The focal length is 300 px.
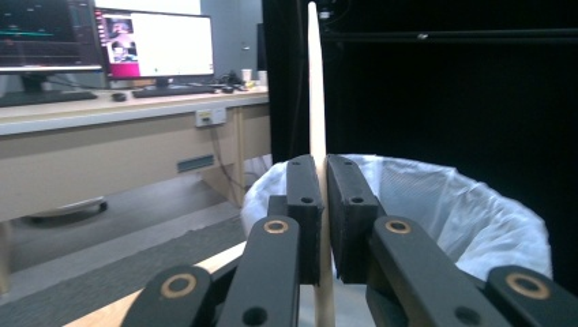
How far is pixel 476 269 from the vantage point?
0.206 meters

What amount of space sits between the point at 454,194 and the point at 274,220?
307mm

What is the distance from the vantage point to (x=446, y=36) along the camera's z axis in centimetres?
104.4

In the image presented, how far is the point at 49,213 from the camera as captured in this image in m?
1.662

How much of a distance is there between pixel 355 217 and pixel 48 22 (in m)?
1.846

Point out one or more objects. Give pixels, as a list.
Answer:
- stick (315, 102)

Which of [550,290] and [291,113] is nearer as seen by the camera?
[550,290]

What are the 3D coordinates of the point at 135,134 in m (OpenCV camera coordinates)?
(-0.728, -0.139, 1.392)

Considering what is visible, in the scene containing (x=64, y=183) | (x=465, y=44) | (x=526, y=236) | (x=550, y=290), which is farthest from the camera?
(x=64, y=183)

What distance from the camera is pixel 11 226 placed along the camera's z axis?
1.655 metres

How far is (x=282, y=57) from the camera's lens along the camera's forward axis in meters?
1.446

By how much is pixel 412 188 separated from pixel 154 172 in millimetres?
1426

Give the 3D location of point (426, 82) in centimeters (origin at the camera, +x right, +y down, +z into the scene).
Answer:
(53.8, -32.1, 116.2)

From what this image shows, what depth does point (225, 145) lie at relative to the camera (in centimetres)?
173.7

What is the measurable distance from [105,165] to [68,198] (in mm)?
202

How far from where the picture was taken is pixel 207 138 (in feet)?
5.409

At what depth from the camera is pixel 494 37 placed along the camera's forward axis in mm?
944

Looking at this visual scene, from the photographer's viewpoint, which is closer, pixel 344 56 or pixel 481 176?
pixel 481 176
